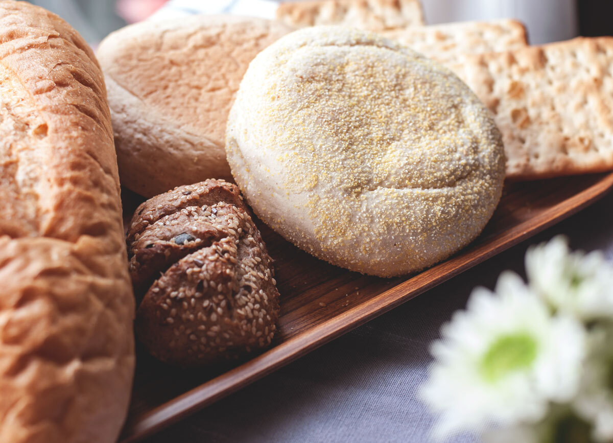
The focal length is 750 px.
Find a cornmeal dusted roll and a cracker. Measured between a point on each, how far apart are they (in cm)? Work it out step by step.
Cornmeal dusted roll: pixel (363, 149), depth ≈ 25.7 cm
Cracker: pixel (461, 38), depth ≈ 34.8 cm
Offset across the image ≈ 8.0 cm
Depth offset = 34.8 - 25.7 = 9.1 cm
Total distance = √(offset across the image² + depth offset²) = √(8.0² + 9.1²) = 12.1 cm
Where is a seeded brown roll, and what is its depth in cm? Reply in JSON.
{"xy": [200, 275], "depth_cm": 22.5}
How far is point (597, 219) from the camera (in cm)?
30.3
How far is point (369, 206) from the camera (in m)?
0.249
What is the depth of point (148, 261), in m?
0.230
